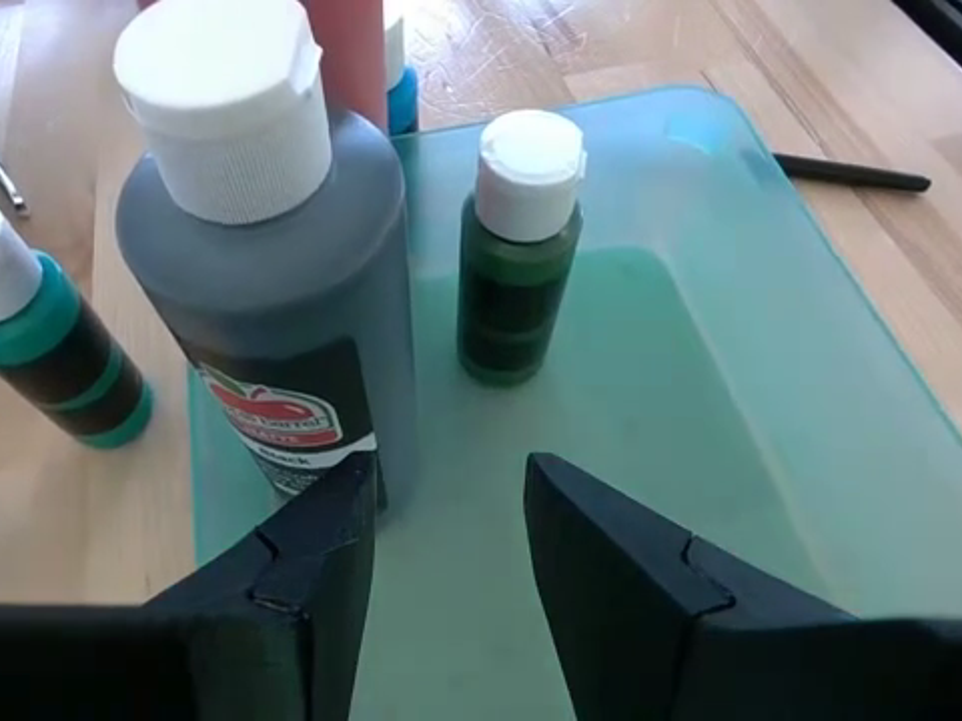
If the black bottle located at column 261, row 301 were stacked directly on top of the teal bottle located at column 23, row 329, which way would the black bottle located at column 261, row 301 have to shift sideways in the image: left or right? Return JSON. Answer: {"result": "left"}
Of the teal bottle located at column 23, row 329 or the small green bottle located at column 520, row 253, which one would someone be wrong to call the one on the left in this photo? Return JSON. Answer: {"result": "the small green bottle"}
If the image were rotated 90 degrees counterclockwise, would the small green bottle located at column 520, row 253 be below or above the black bottle located at column 261, row 301? Return JSON. Answer: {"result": "above"}
